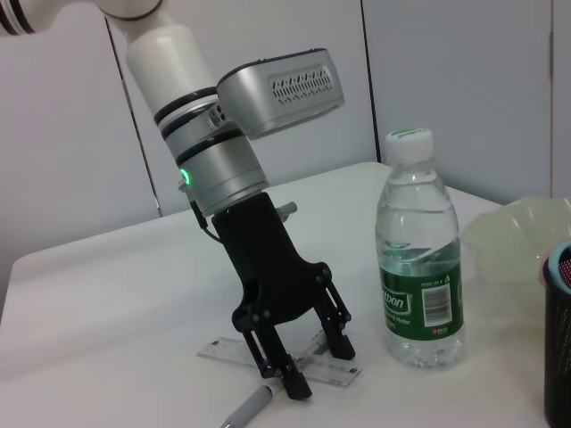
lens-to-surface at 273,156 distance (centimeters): 91.4
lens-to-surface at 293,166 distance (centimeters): 93.5
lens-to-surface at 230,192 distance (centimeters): 37.4
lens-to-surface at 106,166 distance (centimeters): 81.3
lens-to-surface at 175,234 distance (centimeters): 77.0
